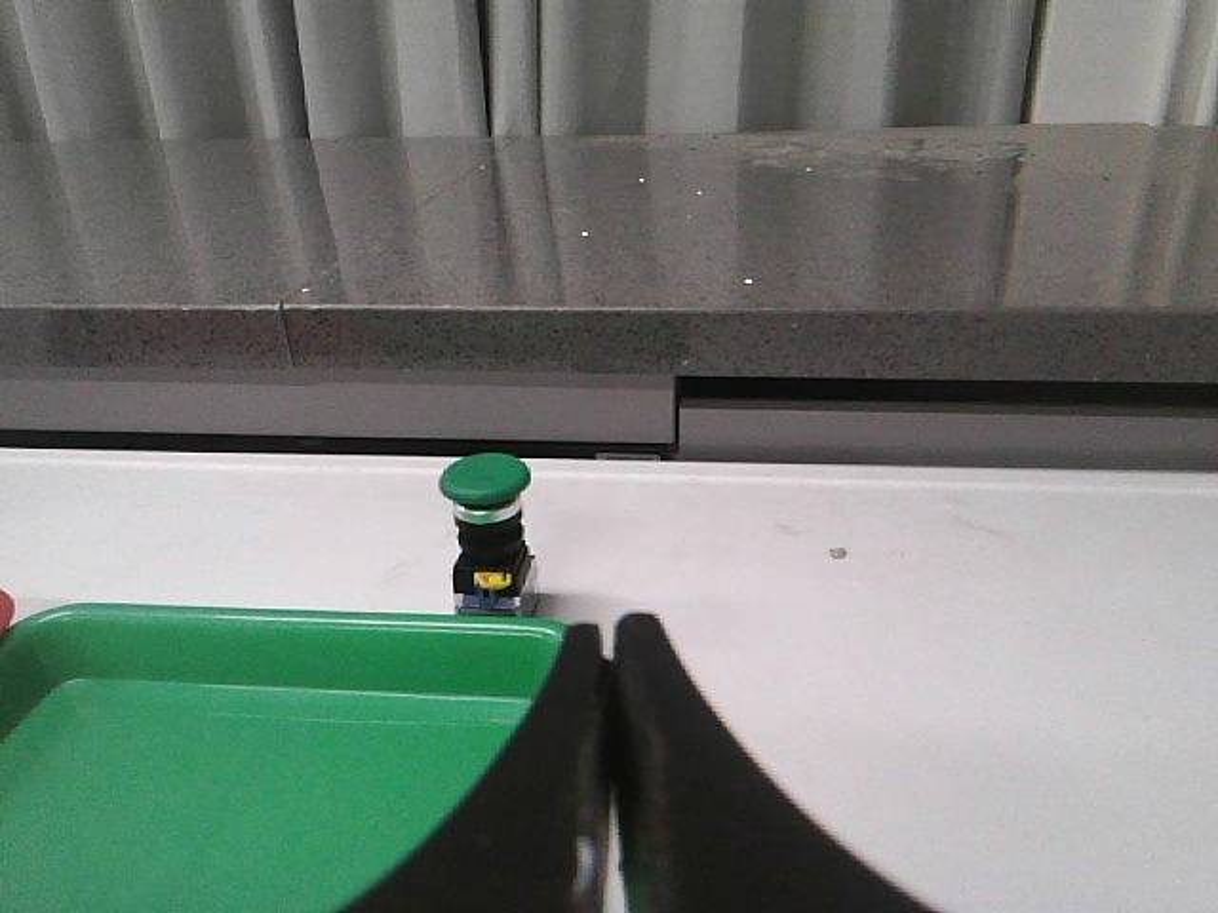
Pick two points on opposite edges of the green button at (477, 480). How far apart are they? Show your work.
Physical size ≈ 3.7 cm
Edge pixels: (440, 480), (530, 480)
Size in the image = 530 - 440 = 90 px
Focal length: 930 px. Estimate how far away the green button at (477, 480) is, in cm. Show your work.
Depth = focal length × physical size / size in the image = 930 × 3.7 / 90 = 38.2 cm
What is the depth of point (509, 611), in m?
0.400
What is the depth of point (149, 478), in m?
0.563
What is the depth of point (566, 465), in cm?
55.9
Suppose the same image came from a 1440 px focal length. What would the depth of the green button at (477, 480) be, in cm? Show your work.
Depth = focal length × physical size / size in the image = 1440 × 3.7 / 90 = 59.2 cm
